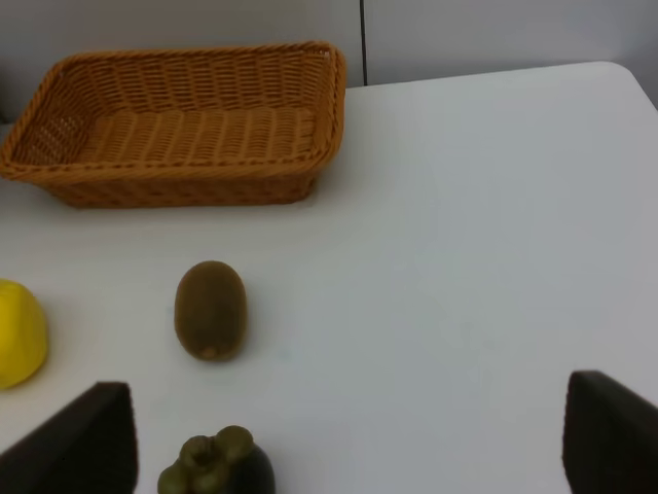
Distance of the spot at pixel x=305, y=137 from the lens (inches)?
Roughly 23.7 inches.
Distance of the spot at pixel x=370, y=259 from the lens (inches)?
Close to 19.4 inches.
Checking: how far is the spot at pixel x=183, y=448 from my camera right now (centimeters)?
Its depth is about 33.7 centimeters.
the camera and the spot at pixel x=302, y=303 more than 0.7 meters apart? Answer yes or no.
no
